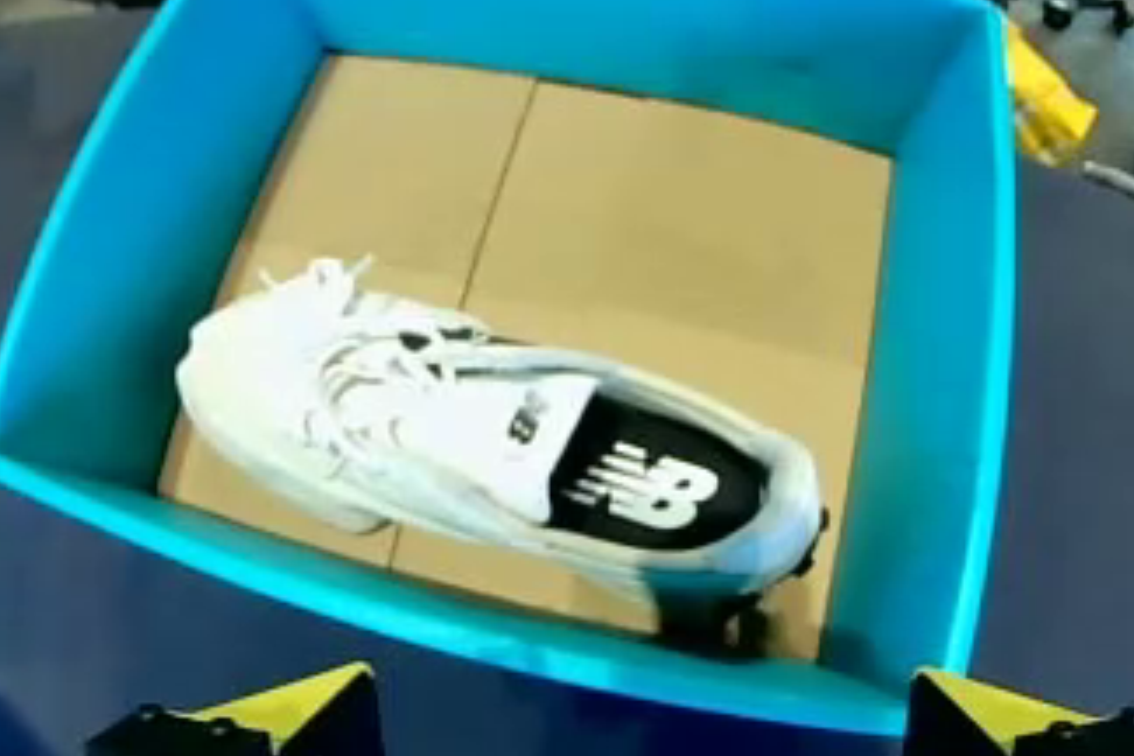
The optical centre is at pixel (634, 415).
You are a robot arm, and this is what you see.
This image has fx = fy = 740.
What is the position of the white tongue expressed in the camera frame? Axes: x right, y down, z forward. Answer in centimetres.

(-4.9, 0.5, 24.3)

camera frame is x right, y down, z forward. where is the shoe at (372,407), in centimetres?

(-10.1, -0.2, 25.9)

